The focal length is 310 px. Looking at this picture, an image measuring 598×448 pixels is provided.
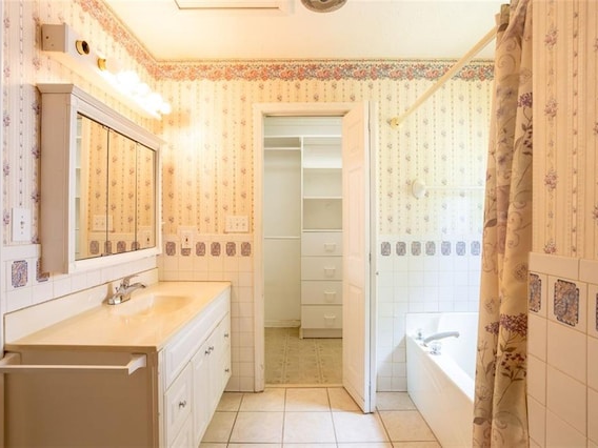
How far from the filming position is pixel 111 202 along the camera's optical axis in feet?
5.37

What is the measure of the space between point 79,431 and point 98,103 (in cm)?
138

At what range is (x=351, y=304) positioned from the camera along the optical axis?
7.50 feet

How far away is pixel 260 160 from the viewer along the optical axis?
2.31 m

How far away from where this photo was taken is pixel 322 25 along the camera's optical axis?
195cm

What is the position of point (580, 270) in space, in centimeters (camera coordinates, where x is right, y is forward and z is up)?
(63, 69, -11)

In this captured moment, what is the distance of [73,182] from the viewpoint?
1303 mm

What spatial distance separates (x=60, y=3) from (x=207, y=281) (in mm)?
1764

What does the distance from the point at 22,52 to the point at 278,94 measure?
151cm

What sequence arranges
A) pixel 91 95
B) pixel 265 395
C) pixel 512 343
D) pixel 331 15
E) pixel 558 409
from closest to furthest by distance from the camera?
pixel 558 409
pixel 512 343
pixel 91 95
pixel 331 15
pixel 265 395

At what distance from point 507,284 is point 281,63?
213 centimetres

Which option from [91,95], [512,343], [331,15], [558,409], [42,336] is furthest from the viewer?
[331,15]

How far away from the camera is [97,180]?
1521 mm

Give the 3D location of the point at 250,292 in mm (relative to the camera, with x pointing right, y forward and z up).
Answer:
(-371, 2321, -523)

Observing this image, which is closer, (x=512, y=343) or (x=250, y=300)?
(x=512, y=343)

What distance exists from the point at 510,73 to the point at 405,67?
1.53 meters

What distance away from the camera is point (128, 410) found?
1.12 metres

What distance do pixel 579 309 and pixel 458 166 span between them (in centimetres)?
189

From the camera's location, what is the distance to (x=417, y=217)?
7.81 feet

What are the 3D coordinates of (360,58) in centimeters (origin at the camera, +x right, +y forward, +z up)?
(47, 234, 126)

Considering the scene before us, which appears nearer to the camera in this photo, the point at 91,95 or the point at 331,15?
the point at 91,95

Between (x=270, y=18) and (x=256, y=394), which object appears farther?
(x=256, y=394)

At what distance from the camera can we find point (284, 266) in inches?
149
